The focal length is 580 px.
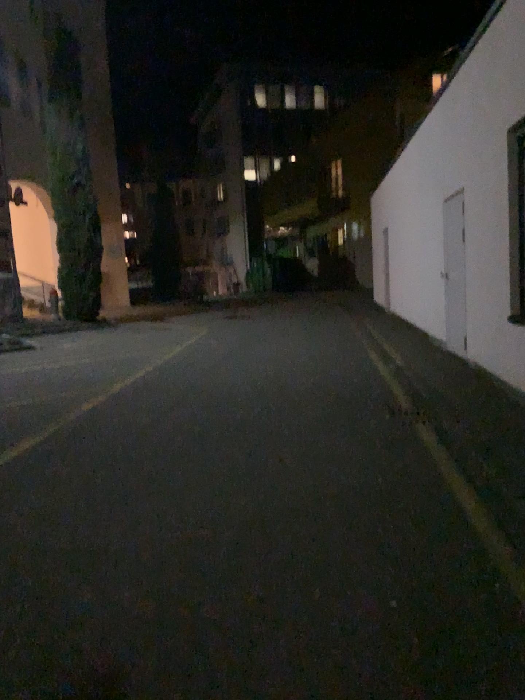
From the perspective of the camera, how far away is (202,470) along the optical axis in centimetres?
400

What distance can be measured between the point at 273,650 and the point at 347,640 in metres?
0.28

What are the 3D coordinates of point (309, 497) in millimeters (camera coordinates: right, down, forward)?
(288, 940, 3486)

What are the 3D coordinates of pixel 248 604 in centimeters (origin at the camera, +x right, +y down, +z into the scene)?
(-5, 110, 242)

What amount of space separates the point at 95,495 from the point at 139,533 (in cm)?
65

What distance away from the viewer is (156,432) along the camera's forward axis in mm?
4996

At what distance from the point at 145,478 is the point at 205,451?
0.65 m

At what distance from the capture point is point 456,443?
4.38m

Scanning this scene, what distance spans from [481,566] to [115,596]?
5.47 ft

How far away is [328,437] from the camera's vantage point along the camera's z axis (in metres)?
4.66

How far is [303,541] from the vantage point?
295 cm

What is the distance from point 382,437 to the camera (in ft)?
15.1

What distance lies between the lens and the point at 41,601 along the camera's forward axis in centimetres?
250

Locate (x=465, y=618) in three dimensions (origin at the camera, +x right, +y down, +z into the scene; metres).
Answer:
(0.81, 1.10, 2.30)

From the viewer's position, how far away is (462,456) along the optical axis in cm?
410

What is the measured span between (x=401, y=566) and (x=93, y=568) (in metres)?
1.46

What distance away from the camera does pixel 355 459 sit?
4133 mm
